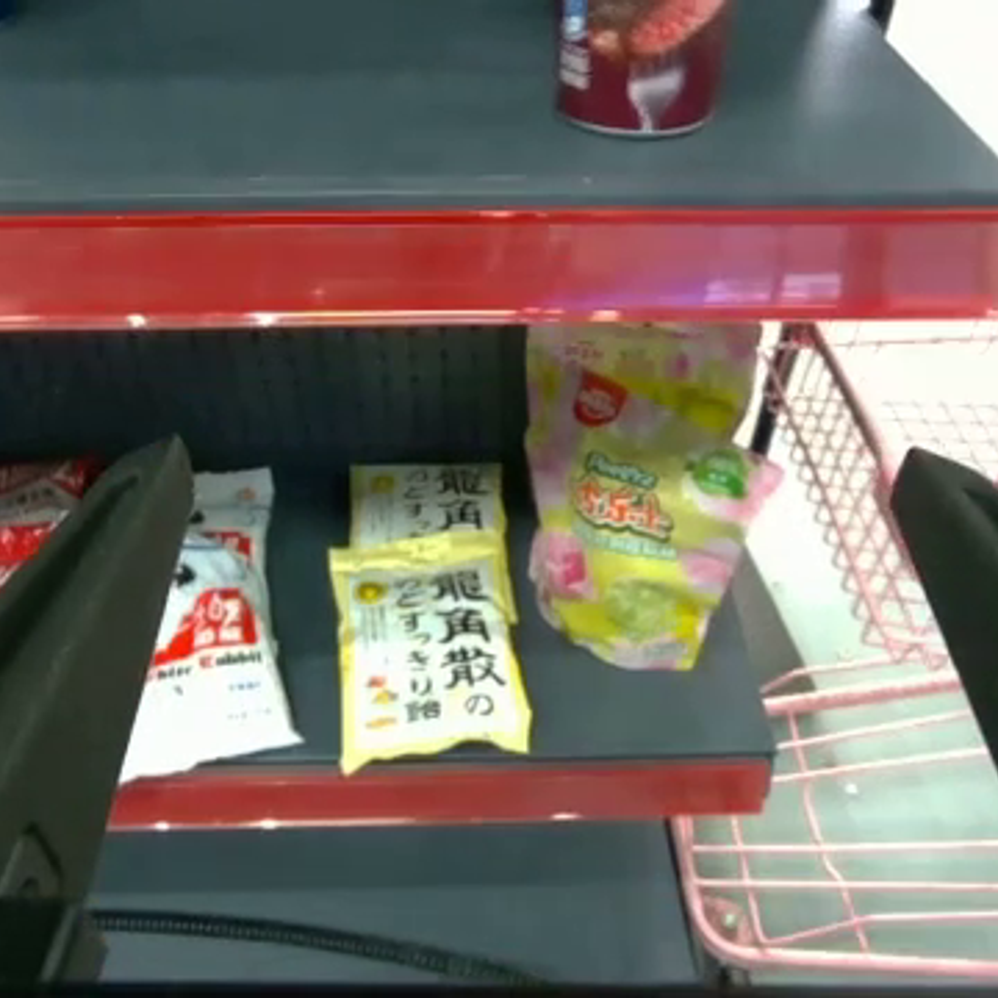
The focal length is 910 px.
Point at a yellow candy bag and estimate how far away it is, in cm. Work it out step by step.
Position in the image: (431, 666)
Endpoints: (341, 659), (509, 640)
Size in pixels = sqrt((509 - 341)^2 + (659 - 640)^2) = 169 px
True size ≈ 11.6 cm
Depth = focal length * true size / size in pixels = 910 * 11.6 / 169 = 62.5 cm
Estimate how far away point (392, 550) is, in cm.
69.9
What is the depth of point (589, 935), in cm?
88.1
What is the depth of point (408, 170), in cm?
32.0
